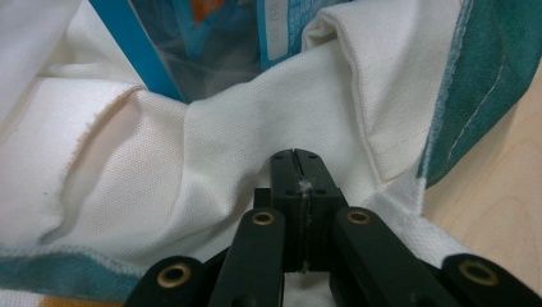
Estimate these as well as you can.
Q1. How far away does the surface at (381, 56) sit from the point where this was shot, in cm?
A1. 10.1 cm.

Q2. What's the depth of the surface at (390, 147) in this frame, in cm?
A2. 10.9 cm.

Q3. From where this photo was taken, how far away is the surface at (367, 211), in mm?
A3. 73 mm.

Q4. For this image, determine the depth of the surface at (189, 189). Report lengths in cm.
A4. 10.4 cm.

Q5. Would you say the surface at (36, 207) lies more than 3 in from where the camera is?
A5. Yes.

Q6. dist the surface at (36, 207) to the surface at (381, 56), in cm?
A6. 14.1 cm.

